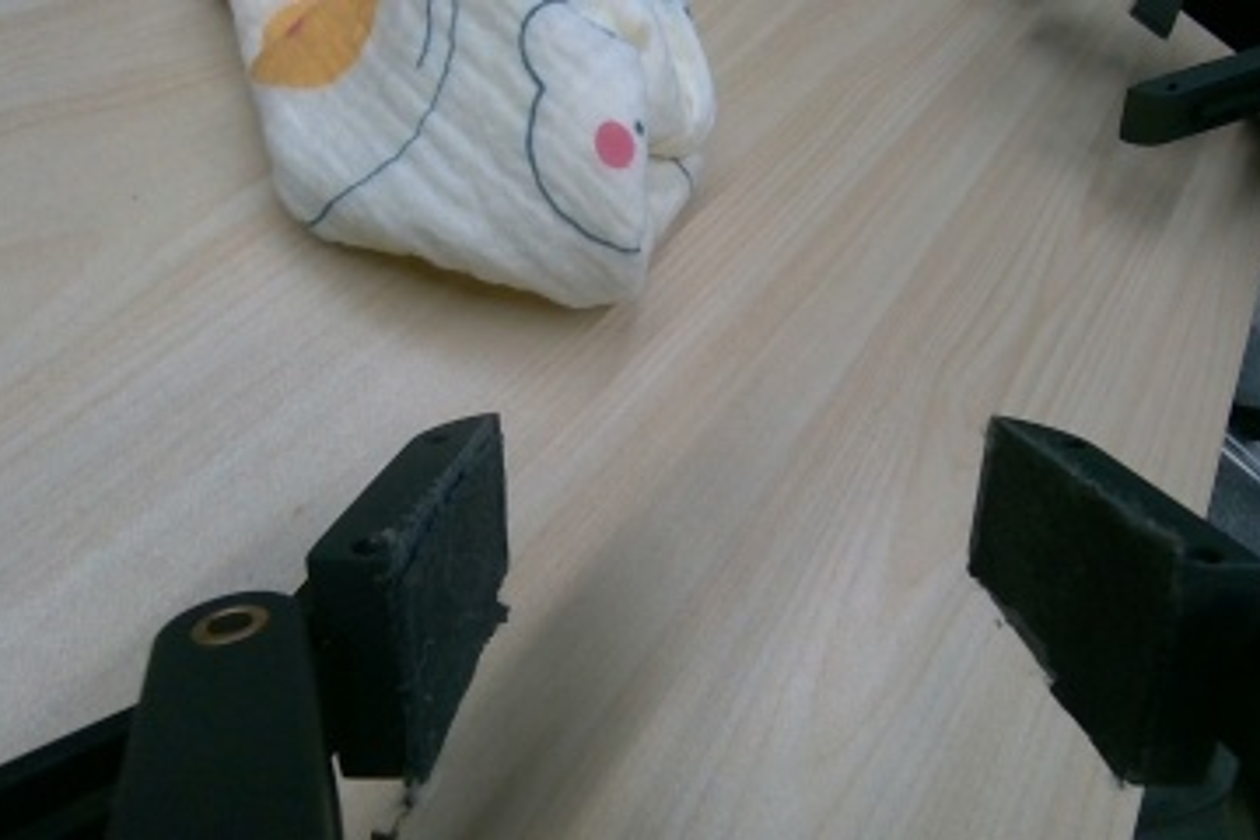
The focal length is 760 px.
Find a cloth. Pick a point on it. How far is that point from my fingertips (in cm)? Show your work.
Where the fingertips would meet: at (740, 470), depth ~ 11.4 cm
Cloth: at (491, 134), depth ~ 14.0 cm
Forward = object depth - fingertip depth = 14.0 - 11.4 = 2.6 cm
Right of the fingertips ~ -4.4 cm
Down from the fingertips ~ -6.0 cm
Total distance = sqrt(forward**2 + right**2 + down**2) = sqrt(2.6**2 + (-4.4)**2 + (-6.0)**2) = 7.9 cm
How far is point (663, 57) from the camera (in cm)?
16.1
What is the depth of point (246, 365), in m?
0.142
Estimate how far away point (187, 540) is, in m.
0.126
